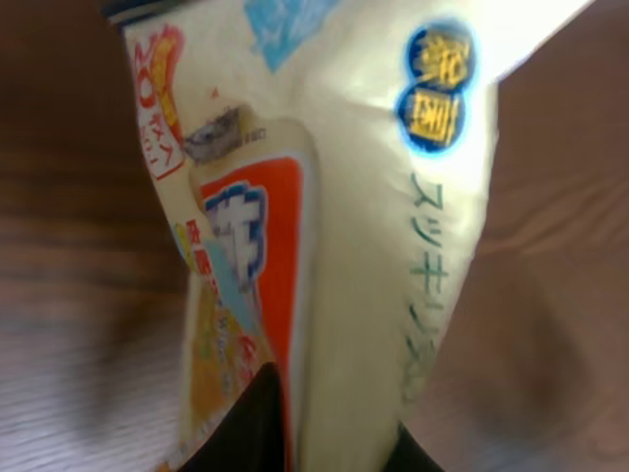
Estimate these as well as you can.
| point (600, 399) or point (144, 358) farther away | point (600, 399) |
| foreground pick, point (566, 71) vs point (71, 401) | point (71, 401) |
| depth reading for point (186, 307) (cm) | 19.5 |
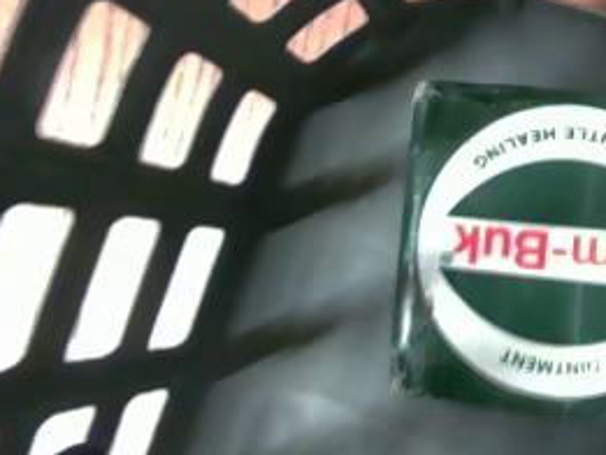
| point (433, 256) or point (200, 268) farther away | point (200, 268) |
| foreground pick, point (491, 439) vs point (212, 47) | point (212, 47) |
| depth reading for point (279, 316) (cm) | 18.2 |
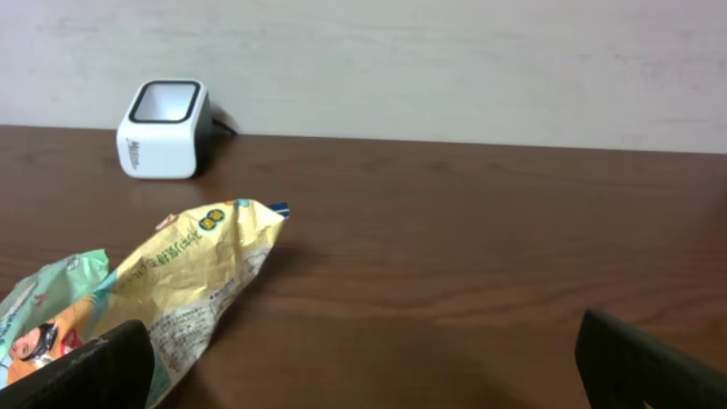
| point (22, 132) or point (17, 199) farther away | point (22, 132) |
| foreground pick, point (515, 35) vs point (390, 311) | point (390, 311) |
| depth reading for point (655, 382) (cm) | 7.2 |
